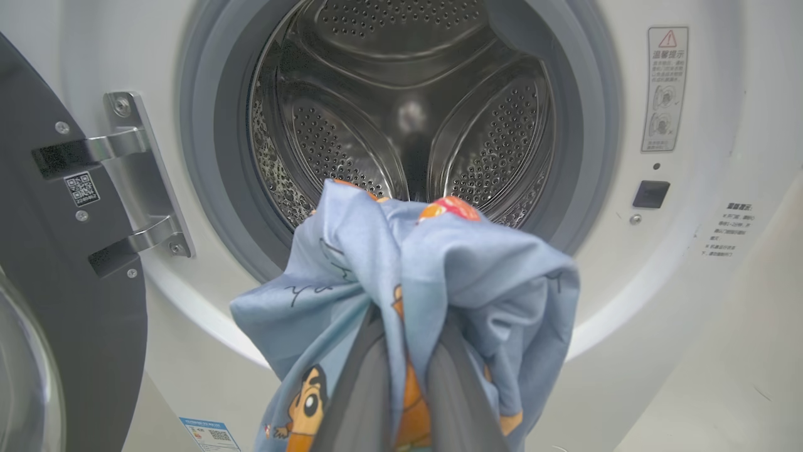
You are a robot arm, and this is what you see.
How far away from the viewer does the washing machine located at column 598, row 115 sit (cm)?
Somewhere near 20.4 centimetres.
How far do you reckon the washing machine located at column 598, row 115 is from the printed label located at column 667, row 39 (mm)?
Just about 56 millimetres.
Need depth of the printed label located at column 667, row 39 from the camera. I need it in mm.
180 millimetres or so.
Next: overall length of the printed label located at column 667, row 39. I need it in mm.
Around 79 millimetres, longest side.
